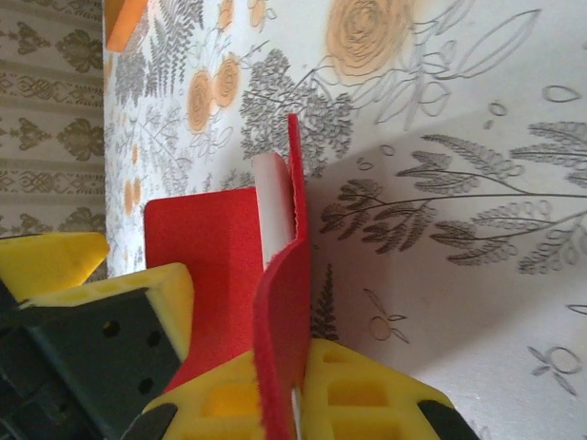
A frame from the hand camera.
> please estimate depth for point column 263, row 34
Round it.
Approx. 0.18 metres
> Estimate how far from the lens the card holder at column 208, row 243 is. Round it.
Approx. 0.17 metres
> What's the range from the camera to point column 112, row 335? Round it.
Approx. 0.12 metres
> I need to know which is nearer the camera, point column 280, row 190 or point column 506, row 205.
Point column 506, row 205
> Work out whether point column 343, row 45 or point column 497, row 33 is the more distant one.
Point column 343, row 45
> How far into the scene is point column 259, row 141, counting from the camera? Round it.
Approx. 0.18 metres
